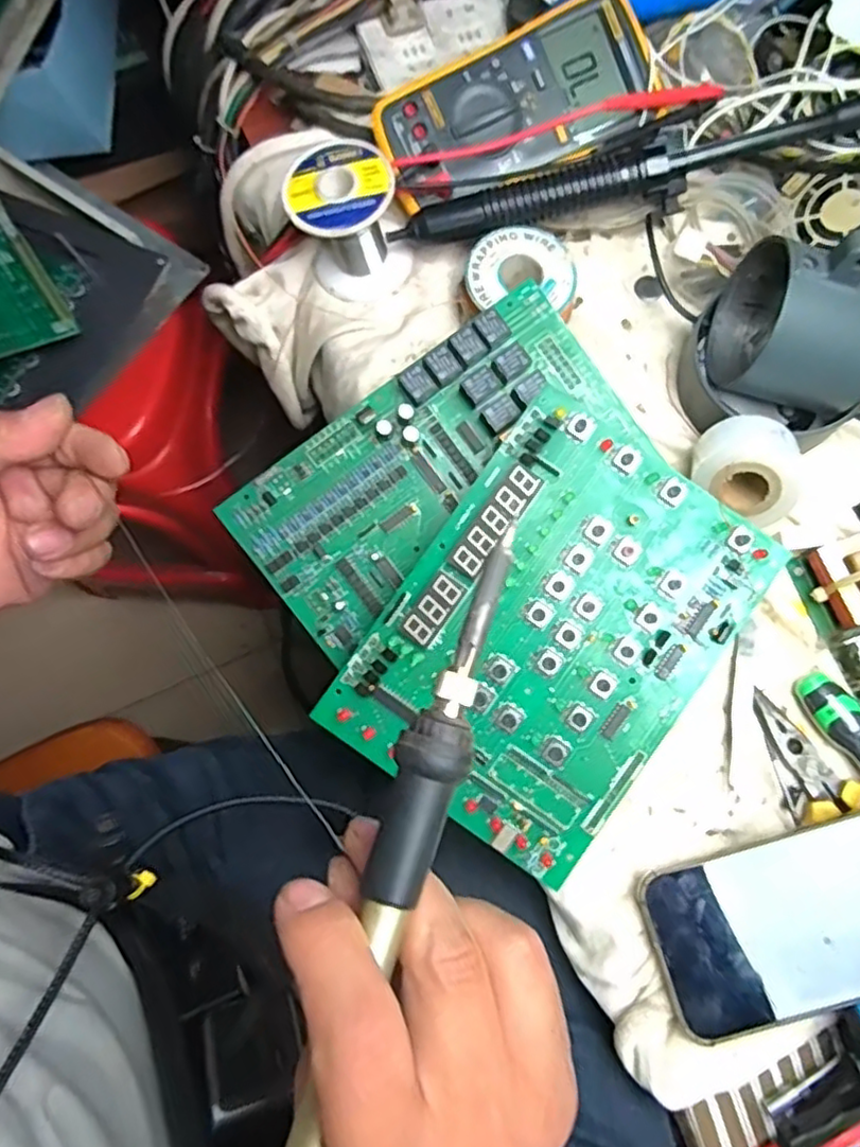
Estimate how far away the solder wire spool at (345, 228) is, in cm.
42.5
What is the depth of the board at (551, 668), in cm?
35.7
